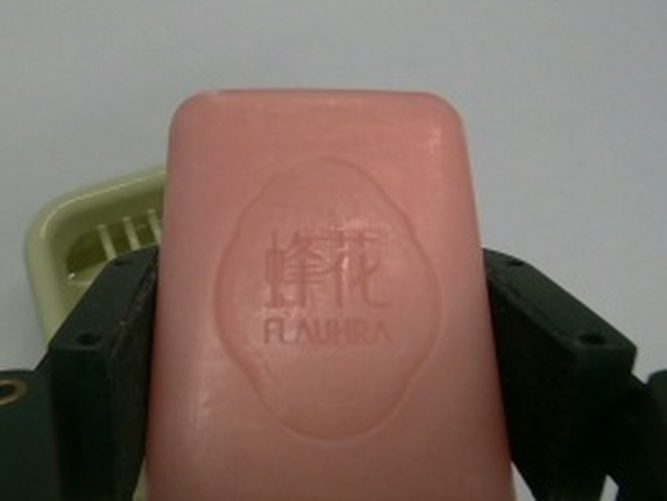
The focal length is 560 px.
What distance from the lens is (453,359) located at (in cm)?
7.4

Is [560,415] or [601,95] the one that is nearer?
[560,415]

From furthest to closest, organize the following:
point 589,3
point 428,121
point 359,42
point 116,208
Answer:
point 589,3
point 359,42
point 116,208
point 428,121

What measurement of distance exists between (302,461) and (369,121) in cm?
4.8

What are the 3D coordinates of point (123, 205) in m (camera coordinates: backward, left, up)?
(-0.178, 0.070, 0.015)

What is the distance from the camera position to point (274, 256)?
0.074 meters

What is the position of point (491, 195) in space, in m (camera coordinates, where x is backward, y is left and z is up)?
(-0.242, -0.064, 0.023)

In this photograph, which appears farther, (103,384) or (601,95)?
(601,95)

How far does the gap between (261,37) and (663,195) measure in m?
0.190

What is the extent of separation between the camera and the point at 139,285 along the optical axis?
0.078 metres

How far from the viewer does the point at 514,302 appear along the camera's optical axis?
8.1cm

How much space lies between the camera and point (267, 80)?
0.250 meters

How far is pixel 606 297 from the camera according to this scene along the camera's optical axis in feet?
0.752

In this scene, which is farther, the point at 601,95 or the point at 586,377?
the point at 601,95

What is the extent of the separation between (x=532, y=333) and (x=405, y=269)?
18 mm

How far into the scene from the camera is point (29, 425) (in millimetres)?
55

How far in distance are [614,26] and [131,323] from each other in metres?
0.314

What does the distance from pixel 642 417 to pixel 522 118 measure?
0.216 metres

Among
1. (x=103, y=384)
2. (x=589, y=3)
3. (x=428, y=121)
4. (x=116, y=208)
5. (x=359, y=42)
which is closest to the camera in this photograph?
(x=103, y=384)

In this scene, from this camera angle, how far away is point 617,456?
73mm

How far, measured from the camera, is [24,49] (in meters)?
0.233

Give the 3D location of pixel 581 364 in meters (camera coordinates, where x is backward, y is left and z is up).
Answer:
(-0.070, -0.029, -0.013)

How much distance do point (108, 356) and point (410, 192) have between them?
4.6 cm
